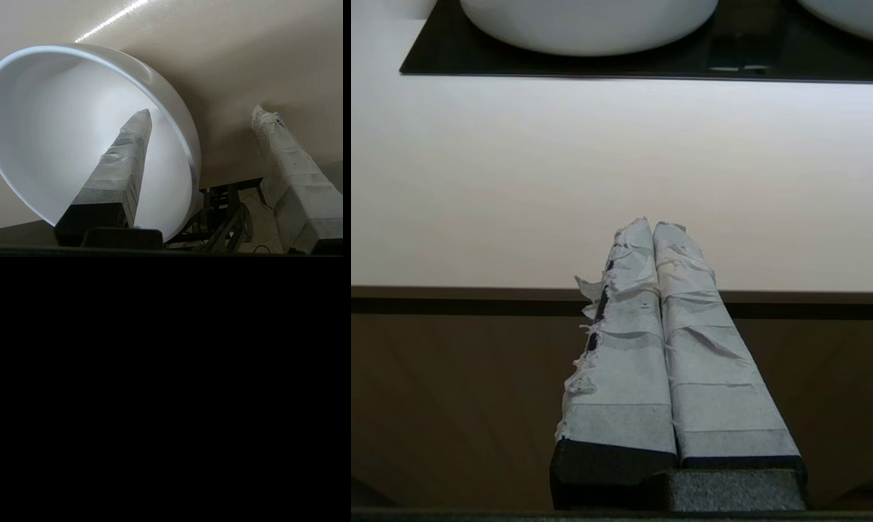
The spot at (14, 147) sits 5.5 inches from the camera.
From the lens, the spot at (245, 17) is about 4.7 inches away.
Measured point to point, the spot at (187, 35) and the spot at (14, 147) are 4.7 inches apart.
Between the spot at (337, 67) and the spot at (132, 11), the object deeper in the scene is the spot at (132, 11).
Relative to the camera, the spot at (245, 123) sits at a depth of 5.8 inches.
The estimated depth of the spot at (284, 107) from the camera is 5.3 inches.
